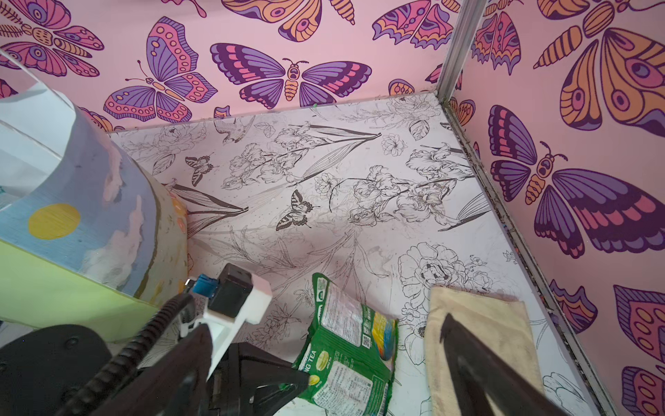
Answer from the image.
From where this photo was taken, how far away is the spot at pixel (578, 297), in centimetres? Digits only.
34
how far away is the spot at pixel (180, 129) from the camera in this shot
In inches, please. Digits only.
24
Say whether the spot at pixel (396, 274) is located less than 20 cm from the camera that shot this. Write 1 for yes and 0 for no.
0
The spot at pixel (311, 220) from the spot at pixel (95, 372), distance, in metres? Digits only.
0.33
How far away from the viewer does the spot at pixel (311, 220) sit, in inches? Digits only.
17
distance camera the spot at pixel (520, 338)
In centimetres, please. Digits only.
31
